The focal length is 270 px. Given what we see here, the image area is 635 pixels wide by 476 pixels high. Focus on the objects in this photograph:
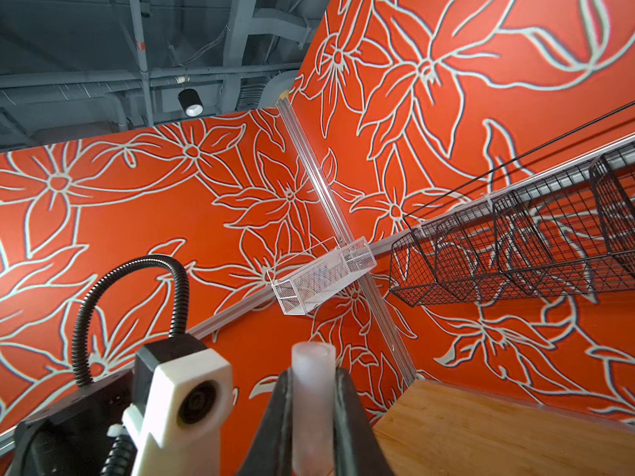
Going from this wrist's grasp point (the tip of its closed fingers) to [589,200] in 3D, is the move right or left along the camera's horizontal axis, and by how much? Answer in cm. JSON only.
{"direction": "right", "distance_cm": 40.1}

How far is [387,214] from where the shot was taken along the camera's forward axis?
0.715m

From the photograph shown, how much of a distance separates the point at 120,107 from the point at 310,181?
2266mm

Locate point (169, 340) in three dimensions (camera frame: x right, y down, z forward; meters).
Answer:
(-0.083, 0.054, 0.149)

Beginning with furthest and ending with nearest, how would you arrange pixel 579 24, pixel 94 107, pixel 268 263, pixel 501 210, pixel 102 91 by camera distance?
pixel 94 107
pixel 102 91
pixel 268 263
pixel 501 210
pixel 579 24

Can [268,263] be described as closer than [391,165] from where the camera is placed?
No

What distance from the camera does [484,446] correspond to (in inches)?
20.63

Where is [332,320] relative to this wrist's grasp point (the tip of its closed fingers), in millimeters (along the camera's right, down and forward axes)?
(47, 183, 713)

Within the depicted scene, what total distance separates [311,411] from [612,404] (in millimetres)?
675

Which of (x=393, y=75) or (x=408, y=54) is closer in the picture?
(x=408, y=54)

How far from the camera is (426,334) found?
30.09 inches

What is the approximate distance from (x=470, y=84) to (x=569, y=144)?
174 millimetres

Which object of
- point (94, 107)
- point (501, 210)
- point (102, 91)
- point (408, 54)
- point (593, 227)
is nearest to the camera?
point (593, 227)

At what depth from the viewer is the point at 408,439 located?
0.624m

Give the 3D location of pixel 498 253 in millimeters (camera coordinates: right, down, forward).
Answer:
(317, 25, 473)

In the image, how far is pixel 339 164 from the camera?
802 millimetres

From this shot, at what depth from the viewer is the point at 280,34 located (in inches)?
97.30

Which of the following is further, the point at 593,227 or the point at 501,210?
the point at 501,210

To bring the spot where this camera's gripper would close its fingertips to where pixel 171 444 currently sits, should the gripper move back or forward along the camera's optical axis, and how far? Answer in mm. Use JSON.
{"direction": "forward", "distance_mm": 21}

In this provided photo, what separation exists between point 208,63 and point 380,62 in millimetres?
2511

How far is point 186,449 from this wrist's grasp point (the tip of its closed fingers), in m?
0.089

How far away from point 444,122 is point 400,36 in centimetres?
18.5

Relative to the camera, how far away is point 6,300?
0.509 metres

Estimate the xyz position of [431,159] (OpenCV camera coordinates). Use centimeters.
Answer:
(24.1, -15.8, 56.6)

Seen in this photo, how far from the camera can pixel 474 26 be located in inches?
16.82

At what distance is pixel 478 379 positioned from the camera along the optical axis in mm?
670

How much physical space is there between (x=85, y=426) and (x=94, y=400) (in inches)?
0.54
